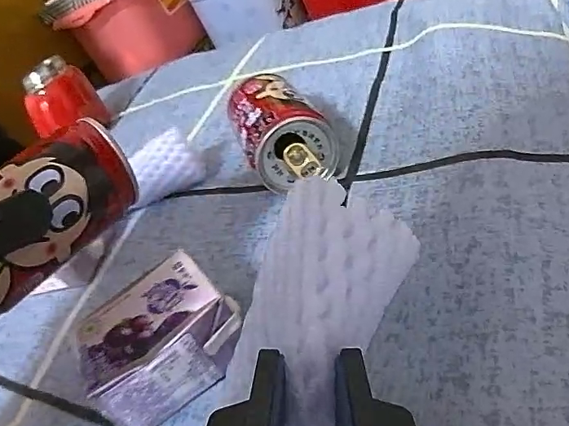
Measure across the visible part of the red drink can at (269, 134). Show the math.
True size ≈ 4.8 cm
Endpoints: (242, 146), (321, 113)
Size in the image = √((321 − 242)² + (146 − 113)²) = 86 px
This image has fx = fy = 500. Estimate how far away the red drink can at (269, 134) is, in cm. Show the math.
Depth = focal length × true size ÷ size in the image = 500 × 4.8 ÷ 86 = 27.9 cm
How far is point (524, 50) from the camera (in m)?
0.314
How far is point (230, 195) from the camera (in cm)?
31.5
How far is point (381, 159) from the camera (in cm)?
28.1
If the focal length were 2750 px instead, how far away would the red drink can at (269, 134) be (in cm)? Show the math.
Depth = focal length × true size ÷ size in the image = 2750 × 4.8 ÷ 86 = 153.5 cm
